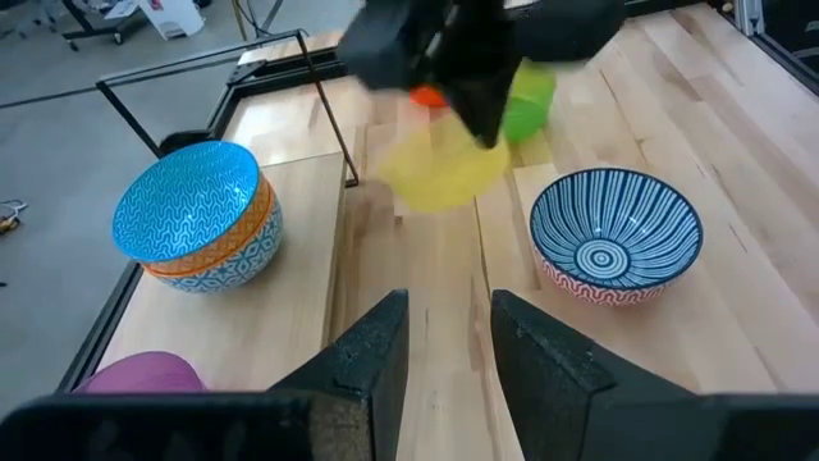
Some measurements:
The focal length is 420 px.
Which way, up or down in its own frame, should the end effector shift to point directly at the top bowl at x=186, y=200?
down
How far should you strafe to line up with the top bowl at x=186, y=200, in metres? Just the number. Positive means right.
-0.211
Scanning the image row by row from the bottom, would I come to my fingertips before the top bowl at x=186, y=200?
yes
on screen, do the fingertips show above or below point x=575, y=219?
below
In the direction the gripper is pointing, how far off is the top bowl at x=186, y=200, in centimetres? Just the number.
25.4
